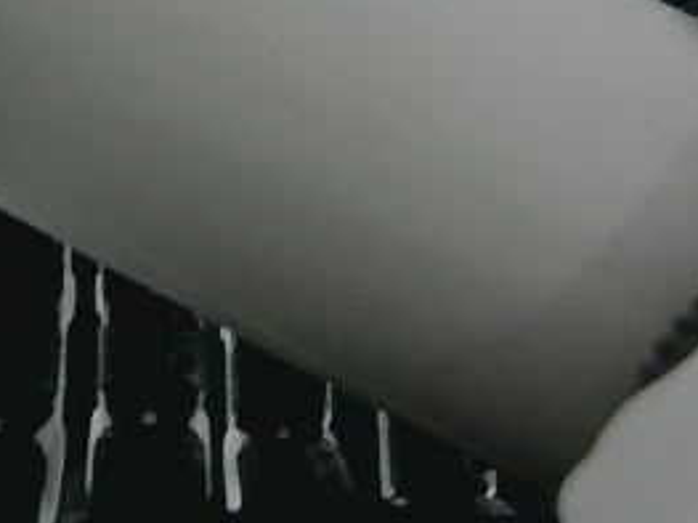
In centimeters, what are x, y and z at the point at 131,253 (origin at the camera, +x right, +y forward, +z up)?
(-2.1, 11.9, 0.1)

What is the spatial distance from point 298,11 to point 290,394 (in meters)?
0.039

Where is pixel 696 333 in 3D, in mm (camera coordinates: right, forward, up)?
(25, 97, -5)

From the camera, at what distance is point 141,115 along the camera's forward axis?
0.399 ft

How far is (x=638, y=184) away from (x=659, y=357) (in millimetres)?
17

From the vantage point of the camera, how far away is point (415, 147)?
121 millimetres

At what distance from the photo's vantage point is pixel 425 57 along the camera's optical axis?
0.123 m

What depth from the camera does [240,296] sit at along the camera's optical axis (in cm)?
12.7

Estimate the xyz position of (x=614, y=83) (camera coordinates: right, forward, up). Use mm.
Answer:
(26, 124, 17)

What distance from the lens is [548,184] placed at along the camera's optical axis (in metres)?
0.115

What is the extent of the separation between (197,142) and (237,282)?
15 millimetres

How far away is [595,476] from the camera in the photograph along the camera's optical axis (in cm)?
8.7

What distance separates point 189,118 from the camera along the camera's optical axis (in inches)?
4.78

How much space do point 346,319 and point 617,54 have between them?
0.038 m

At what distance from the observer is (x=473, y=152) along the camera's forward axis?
12.1 cm

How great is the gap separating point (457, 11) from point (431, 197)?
20 mm

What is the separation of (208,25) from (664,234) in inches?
1.85

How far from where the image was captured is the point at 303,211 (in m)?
0.122
